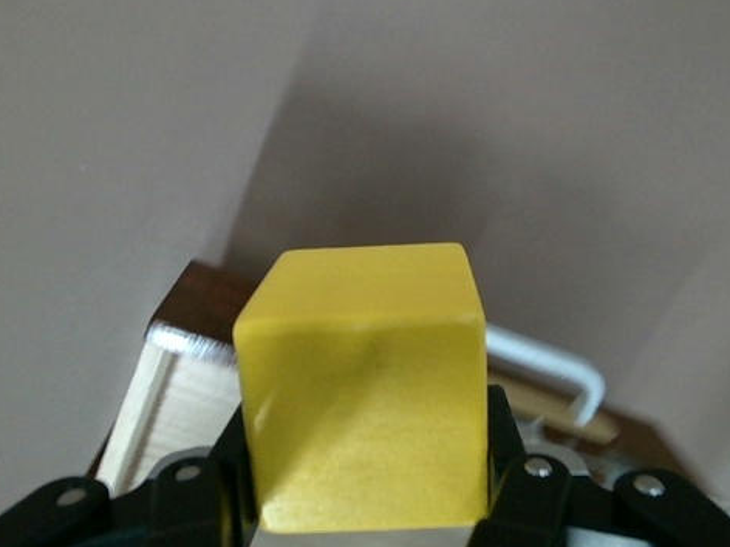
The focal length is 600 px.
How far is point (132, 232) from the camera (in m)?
0.438
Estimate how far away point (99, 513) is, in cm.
10.4
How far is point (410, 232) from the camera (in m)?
0.455
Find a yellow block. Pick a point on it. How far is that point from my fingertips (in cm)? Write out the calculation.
Where the fingertips would meet: at (377, 411), depth ≈ 16.4 cm
Yellow block: at (359, 342), depth ≈ 11.4 cm
Forward = object depth - fingertip depth = 11.4 - 16.4 = -5.0 cm
Right of the fingertips ≈ 0.0 cm
Down from the fingertips ≈ -3.1 cm
Distance = √(forward² + right² + down²) = √((-5.0)² + 0.0² + (-3.1)²) = 5.9 cm
